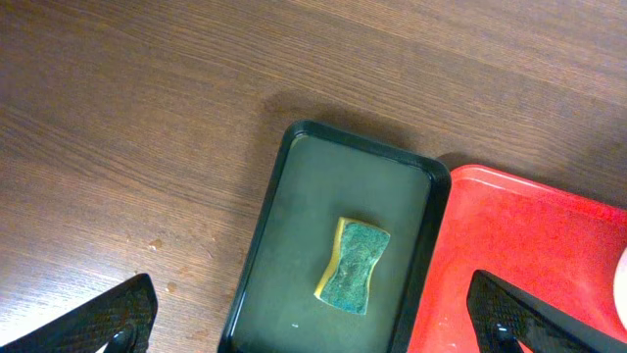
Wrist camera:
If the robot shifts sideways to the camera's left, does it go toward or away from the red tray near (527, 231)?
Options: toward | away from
away from
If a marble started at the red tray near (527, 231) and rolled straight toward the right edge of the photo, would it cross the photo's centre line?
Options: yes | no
no
